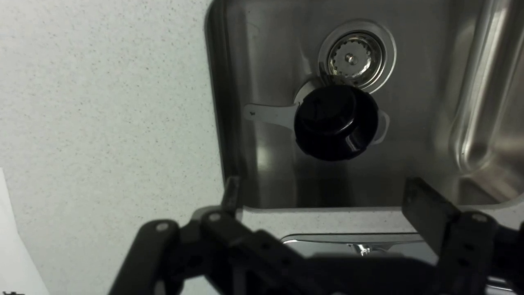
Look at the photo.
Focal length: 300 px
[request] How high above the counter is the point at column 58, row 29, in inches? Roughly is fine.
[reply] roughly 0 inches
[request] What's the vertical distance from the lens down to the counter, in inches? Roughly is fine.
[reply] roughly 12 inches
